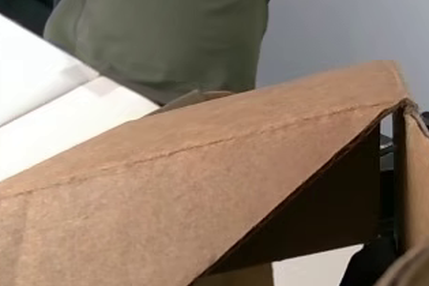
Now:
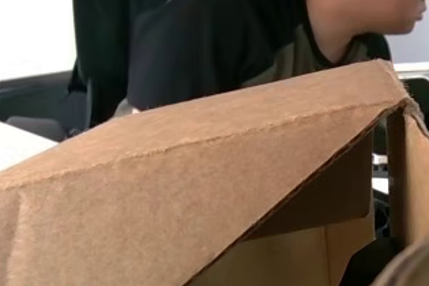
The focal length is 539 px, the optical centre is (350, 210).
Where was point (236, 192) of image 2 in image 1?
moved
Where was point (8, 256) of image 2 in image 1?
on the gripper
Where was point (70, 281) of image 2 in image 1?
on the gripper
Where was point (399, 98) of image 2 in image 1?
on the gripper
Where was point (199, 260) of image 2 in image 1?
on the gripper
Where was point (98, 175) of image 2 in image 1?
on the gripper
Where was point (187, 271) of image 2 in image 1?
on the gripper
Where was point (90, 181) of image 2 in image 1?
on the gripper
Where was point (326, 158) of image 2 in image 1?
on the gripper
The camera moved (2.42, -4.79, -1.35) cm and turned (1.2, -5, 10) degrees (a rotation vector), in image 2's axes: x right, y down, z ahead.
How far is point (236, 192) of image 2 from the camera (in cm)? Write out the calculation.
Same point in image 1: it moved, so can't triangulate
Depth ≈ 6.0 cm
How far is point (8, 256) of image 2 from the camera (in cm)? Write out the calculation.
Same point in image 1: it moves with the camera, so can't triangulate
Depth ≈ 6.2 cm
